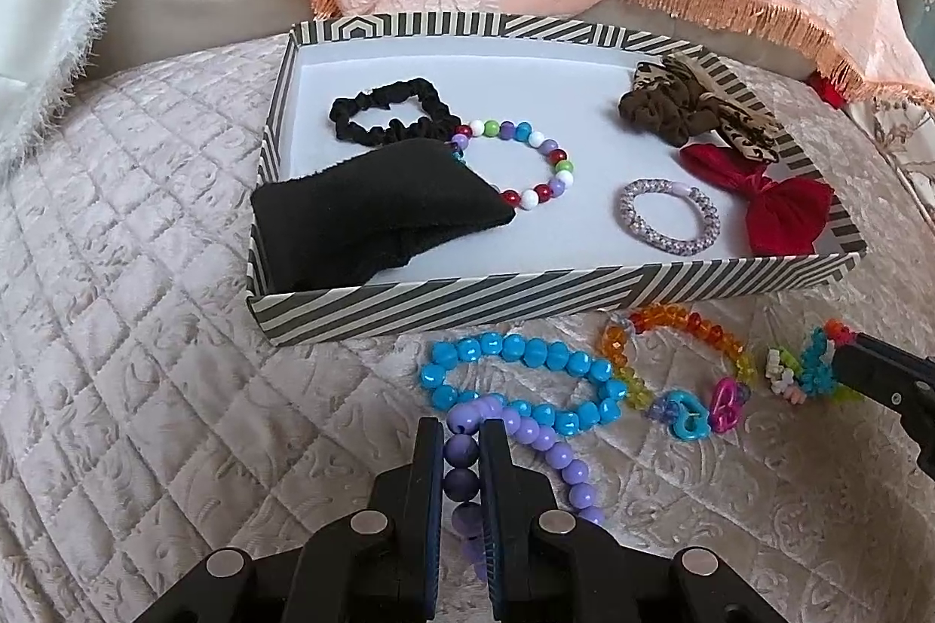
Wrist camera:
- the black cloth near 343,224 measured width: 47 millimeters
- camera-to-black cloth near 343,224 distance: 157 millimeters
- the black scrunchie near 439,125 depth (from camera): 236 millimeters
